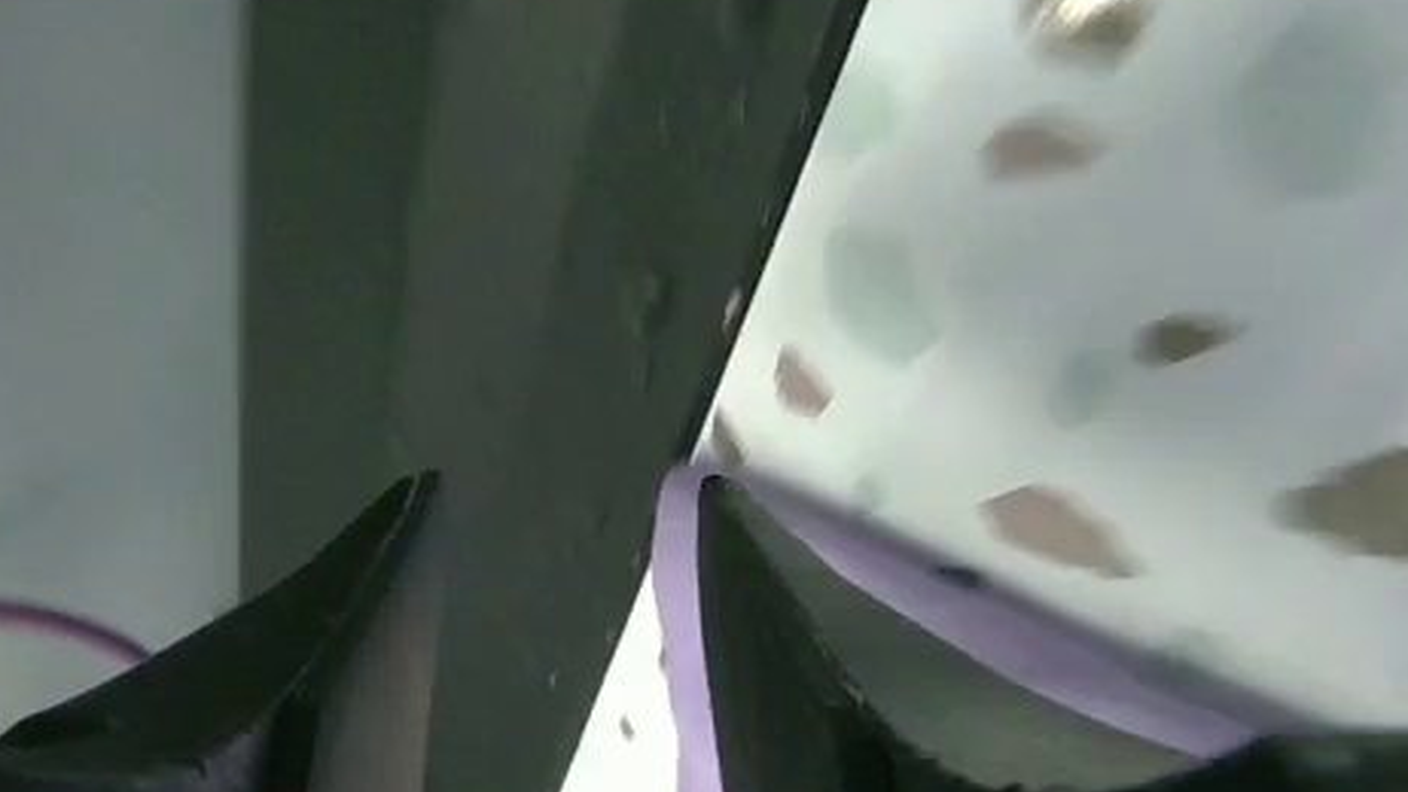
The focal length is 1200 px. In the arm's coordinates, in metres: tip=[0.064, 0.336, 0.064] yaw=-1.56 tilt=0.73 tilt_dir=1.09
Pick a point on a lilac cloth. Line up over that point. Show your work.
Lilac cloth: pixel (1046, 656)
Spot straight below the gripper: (797, 328)
Error right in the image: about 0.049 m
Error up in the image: about -0.040 m
Image right, in the arm's axes = (cos(yaw), sin(yaw)) = (cos(-1.56), sin(-1.56)) = (0.011, -1.000)
Image up, in the arm's axes = (-sin(yaw), cos(yaw)) = (1.000, 0.011)
Move = error right * image right + error up * image up = 0.049 * (0.011, -1.000) + (-0.040) * (1.000, 0.011) = (-0.039, -0.049) m
Target = tip + move = (0.064, 0.336) + (-0.039, -0.049) = (0.025, 0.287) m
Length of the move = sqrt((-0.039)^2 + (-0.049)^2) = 0.063 m
Already lined up (within 0.02 m)? 0.063 >= 0.02, so no
